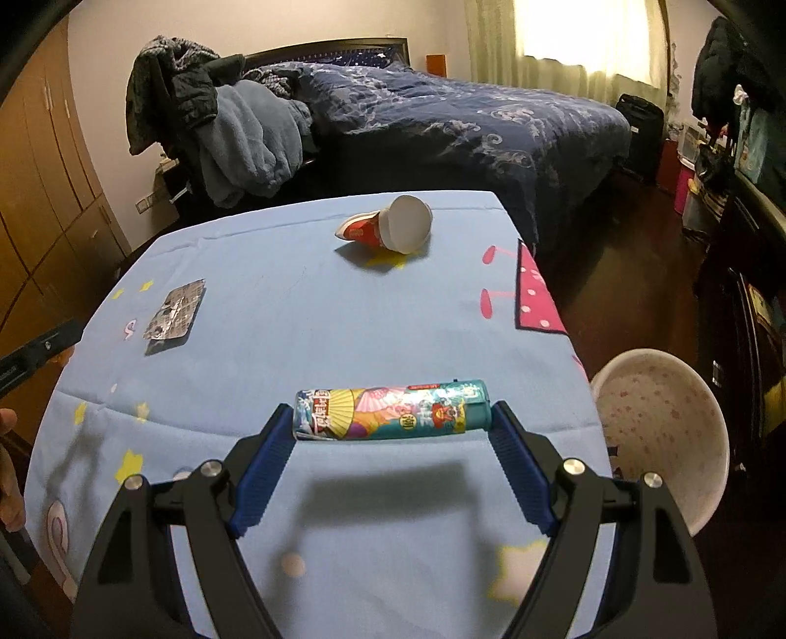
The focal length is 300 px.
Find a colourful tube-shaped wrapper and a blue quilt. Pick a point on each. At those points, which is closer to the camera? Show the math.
Colourful tube-shaped wrapper: at (454, 407), depth: about 11.2 cm
Blue quilt: at (405, 127), depth: about 56.1 cm
Compare the depths: 11.2 < 56.1
Closer: colourful tube-shaped wrapper
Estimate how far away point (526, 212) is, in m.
0.49
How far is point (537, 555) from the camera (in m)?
0.10
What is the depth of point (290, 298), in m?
0.24
